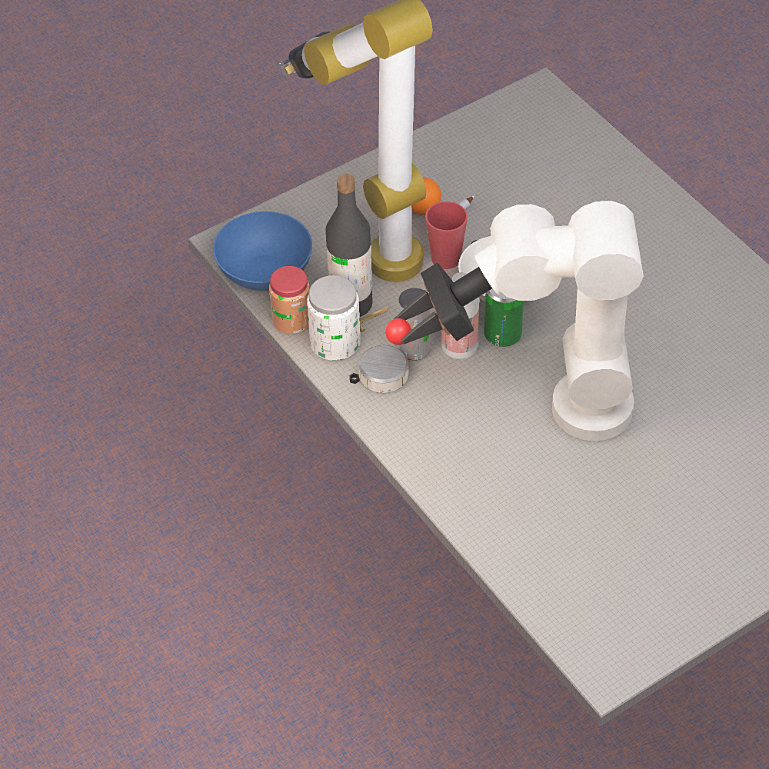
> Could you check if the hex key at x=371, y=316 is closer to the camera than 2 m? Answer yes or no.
no
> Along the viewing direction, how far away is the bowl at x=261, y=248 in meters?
3.46 m
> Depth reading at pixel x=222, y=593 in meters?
3.81 m
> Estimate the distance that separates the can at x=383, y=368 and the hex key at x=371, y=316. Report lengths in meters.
0.15 m
